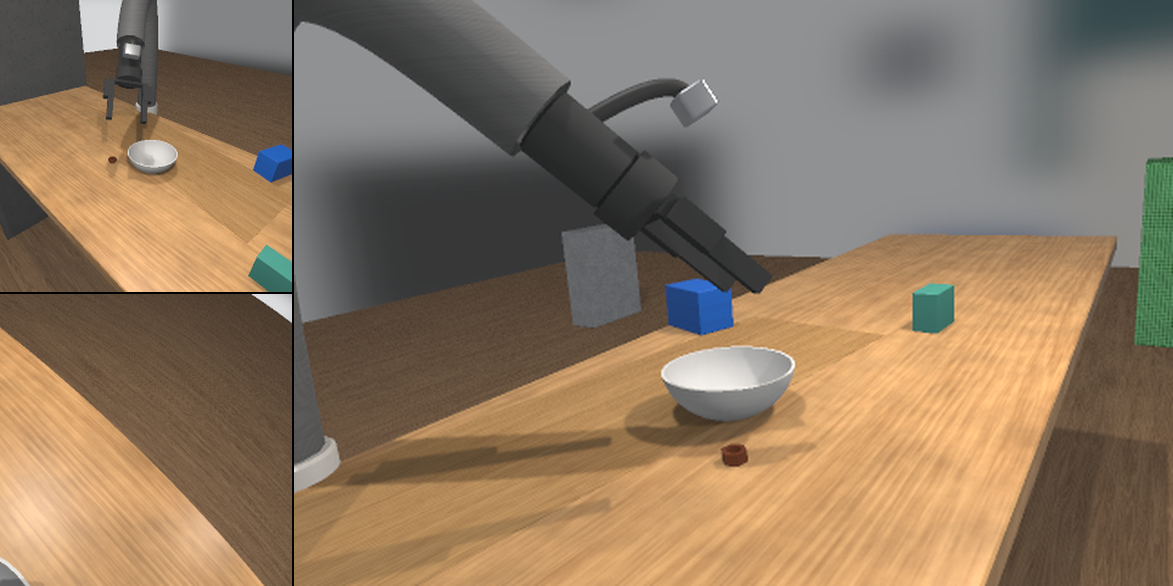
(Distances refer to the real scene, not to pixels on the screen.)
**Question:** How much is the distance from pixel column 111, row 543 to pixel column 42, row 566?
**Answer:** approx. 0.071 m

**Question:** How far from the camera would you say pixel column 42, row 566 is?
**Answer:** approx. 0.249 m

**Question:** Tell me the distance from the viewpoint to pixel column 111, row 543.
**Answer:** approx. 0.287 m

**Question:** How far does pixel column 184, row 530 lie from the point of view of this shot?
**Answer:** approx. 0.325 m

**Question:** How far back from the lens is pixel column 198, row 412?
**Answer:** approx. 1.650 m

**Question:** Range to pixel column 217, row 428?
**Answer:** approx. 1.618 m

